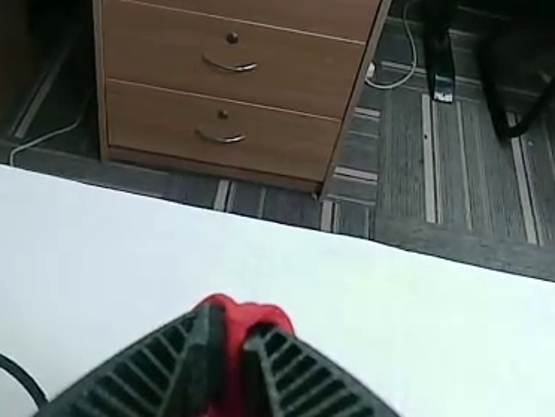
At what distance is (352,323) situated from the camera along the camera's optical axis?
0.469m

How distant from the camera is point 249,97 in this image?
1.507 meters

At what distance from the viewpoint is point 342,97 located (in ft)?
4.875

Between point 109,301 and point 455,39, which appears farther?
point 455,39

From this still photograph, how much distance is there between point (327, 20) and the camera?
1359 mm

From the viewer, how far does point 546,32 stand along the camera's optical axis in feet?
7.110

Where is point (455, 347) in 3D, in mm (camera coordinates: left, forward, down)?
(-124, 469, 97)

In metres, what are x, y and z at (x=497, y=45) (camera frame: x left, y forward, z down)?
(-0.677, 2.109, -0.500)

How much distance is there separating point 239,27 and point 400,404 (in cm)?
108.3

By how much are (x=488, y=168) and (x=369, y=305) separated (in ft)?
4.472

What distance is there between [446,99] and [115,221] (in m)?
1.573

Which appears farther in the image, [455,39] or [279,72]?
[455,39]

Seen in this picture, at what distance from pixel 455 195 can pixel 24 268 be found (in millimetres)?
1353

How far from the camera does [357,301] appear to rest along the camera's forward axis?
0.483 m

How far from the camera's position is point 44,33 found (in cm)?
187.0

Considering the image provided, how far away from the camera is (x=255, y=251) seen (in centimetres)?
49.8

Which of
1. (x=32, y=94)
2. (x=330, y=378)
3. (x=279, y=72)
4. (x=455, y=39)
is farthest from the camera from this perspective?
(x=455, y=39)

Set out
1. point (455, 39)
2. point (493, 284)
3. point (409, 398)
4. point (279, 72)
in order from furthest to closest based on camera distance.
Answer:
point (455, 39) > point (279, 72) > point (493, 284) > point (409, 398)

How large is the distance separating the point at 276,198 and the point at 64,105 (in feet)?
1.957

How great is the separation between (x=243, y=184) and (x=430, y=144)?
529mm

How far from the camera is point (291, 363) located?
11.3 cm

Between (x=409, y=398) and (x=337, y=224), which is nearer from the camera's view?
(x=409, y=398)

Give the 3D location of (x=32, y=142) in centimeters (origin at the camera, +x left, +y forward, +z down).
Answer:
(58.1, 159.0, -15.5)
